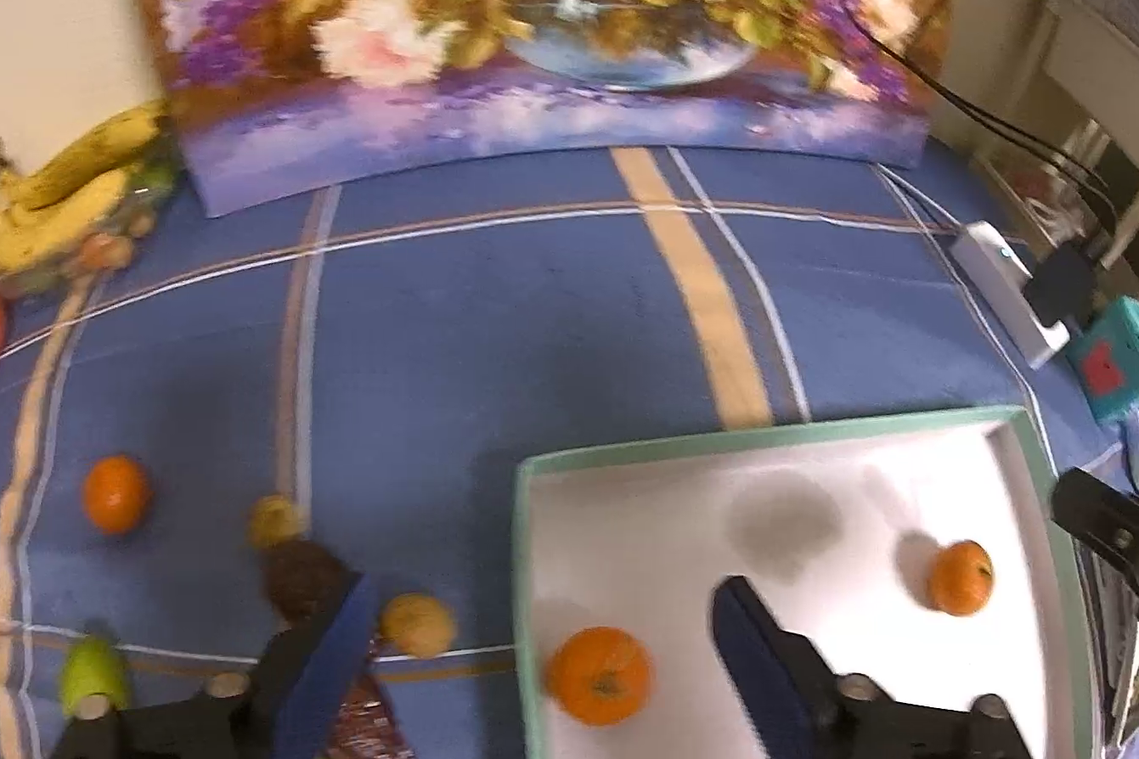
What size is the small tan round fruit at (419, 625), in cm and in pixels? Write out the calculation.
Actual size: about 2.7 cm
Edges: (388, 602), (449, 648)
Size in the image = sqrt((449 - 388)^2 + (648 - 602)^2) = 76 px
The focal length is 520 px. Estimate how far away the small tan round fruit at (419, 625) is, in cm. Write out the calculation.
Distance = focal length * actual size / size in the image = 520 * 2.7 / 76 = 18.5 cm
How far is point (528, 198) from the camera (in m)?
0.291
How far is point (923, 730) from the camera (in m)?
0.056
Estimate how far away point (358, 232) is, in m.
0.281
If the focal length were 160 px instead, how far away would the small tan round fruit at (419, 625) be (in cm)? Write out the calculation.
Distance = focal length * actual size / size in the image = 160 * 2.7 / 76 = 5.7 cm
